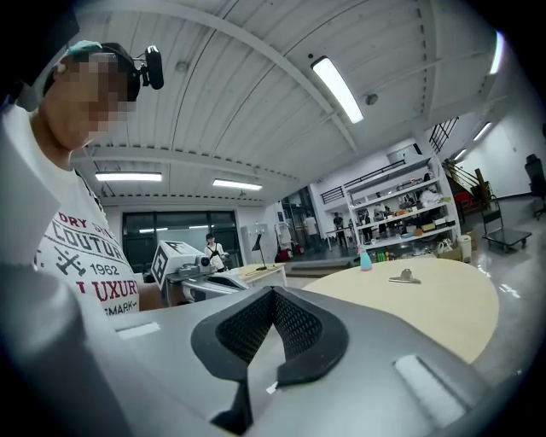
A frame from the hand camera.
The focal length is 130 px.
In the real scene, pixel (267, 135) and pixel (347, 142) are separated by one hundred eighty-five centimetres, point to point.
Looking at pixel (347, 142) and pixel (170, 166), what sits nearer the lens is pixel (170, 166).
Looking through the camera, pixel (267, 135) is about one hundred ninety-eight centimetres away.
Seen from the camera, pixel (200, 183) lies at a depth of two hundred eighty-nine centimetres.
Pixel (304, 161) sits three hundred three centimetres from the camera.
The camera's distance to pixel (357, 134) comes out to two hundred eleven centimetres.
The estimated depth of pixel (274, 169) from the camera is three hundred ten centimetres.
